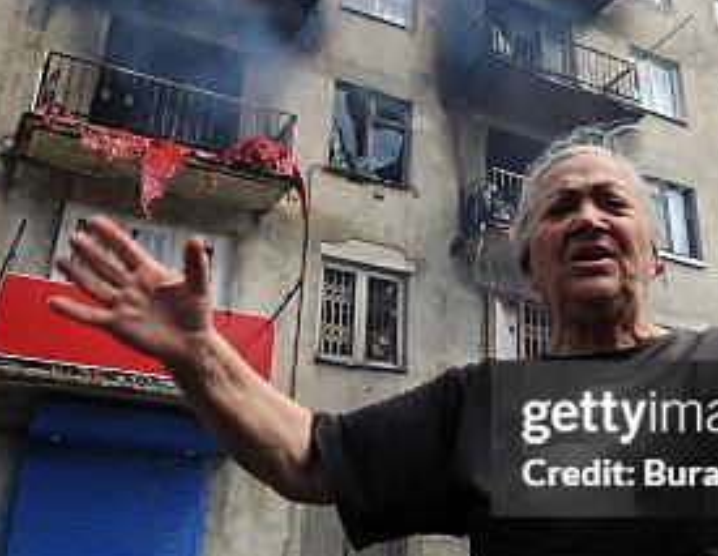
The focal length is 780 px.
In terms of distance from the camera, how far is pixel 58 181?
10.5 metres

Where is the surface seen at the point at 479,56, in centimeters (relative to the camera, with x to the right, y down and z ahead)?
(219, -407, 1406)

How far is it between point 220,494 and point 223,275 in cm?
297

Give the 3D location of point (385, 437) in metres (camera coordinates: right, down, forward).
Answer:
(0.06, 0.34, 1.71)

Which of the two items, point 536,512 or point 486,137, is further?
point 486,137

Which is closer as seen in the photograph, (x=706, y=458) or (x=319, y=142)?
(x=706, y=458)

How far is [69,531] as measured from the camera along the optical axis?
9325 mm

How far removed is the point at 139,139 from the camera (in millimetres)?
10076

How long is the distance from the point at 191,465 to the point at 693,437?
927 centimetres

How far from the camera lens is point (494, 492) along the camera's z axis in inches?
61.6

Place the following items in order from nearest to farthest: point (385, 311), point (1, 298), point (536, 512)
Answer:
1. point (536, 512)
2. point (1, 298)
3. point (385, 311)

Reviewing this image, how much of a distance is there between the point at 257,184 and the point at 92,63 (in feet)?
9.38

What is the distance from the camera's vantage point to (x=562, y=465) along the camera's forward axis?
1.59 m

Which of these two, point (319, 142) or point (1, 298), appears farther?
point (319, 142)

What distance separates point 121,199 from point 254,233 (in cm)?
197

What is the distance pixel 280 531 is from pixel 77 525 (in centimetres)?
259

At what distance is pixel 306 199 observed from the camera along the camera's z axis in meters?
11.6

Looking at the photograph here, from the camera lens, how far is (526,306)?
44.8ft

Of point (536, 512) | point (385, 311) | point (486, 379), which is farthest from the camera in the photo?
point (385, 311)

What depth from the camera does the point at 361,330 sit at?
12032mm

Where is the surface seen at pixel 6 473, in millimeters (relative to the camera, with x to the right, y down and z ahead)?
(-4152, 2283, 9288)

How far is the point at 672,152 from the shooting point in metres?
16.3

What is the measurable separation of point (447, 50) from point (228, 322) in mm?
7333
